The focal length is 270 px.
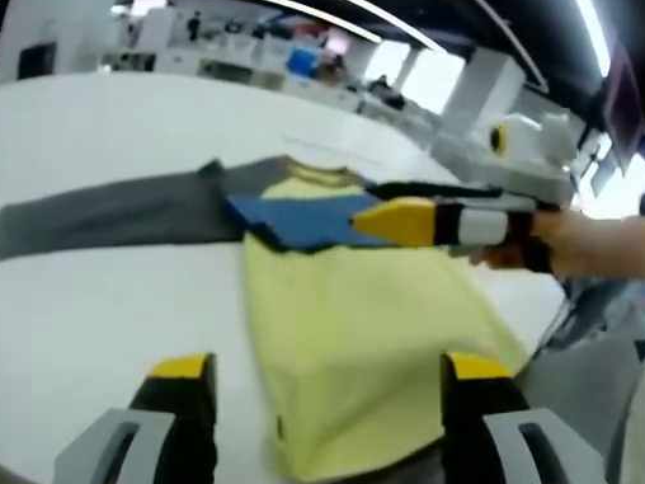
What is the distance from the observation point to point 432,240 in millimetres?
156

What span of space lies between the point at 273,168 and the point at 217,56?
2.165 meters

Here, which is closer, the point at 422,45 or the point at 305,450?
the point at 305,450

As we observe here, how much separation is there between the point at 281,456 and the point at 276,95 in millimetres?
1063

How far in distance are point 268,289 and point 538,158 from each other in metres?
0.242

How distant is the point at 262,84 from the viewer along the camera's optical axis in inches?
106.68

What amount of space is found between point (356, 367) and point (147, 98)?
0.722m

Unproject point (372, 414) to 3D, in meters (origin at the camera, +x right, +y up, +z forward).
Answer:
(0.037, -0.128, 0.169)

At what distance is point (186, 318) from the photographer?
180 millimetres

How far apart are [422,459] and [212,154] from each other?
46.4cm

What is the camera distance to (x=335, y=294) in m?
0.251

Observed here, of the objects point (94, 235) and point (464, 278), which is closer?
point (94, 235)

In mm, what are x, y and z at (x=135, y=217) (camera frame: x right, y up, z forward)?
(-192, 25, 228)

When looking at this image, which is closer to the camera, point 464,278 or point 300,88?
point 464,278

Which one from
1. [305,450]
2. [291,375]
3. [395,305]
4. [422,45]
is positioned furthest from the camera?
[422,45]

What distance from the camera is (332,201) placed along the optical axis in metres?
0.384

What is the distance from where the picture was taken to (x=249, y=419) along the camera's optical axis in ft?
0.462

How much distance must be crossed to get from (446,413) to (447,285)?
28.4 centimetres

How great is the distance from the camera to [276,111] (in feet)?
2.396

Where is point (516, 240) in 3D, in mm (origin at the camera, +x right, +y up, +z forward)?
(138, 1, 158)

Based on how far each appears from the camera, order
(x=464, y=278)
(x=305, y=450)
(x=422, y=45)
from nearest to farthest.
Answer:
(x=305, y=450), (x=464, y=278), (x=422, y=45)

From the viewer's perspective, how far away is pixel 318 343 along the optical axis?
0.650 feet

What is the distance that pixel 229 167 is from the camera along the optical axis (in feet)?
1.237
